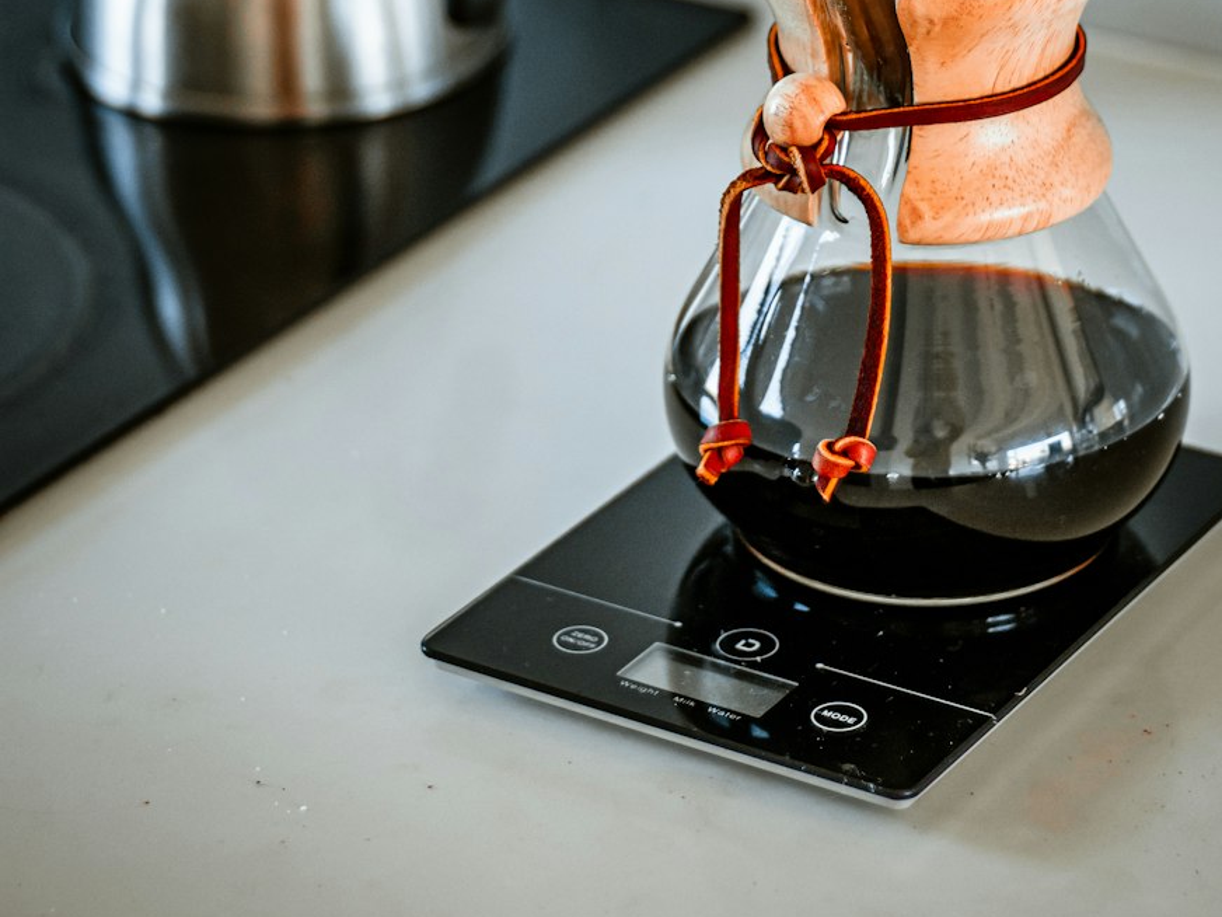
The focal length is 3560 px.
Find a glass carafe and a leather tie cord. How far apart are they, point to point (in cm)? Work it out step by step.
Glass carafe: pixel (963, 215), depth: about 85.6 cm
Leather tie cord: pixel (876, 320), depth: about 83.4 cm
Difference in the image plane: about 3.2 cm
Depth difference = 85.6 - 83.4 = 2.2 cm
Straight-line distance = sqrt(difference in the image plane^2 + depth difference^2) = sqrt(3.2^2 + 2.2^2) = 3.9 cm
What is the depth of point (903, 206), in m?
0.857
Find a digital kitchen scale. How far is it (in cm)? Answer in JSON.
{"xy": [795, 644], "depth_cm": 88.1}
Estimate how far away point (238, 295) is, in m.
1.067
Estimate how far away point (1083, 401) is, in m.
0.874
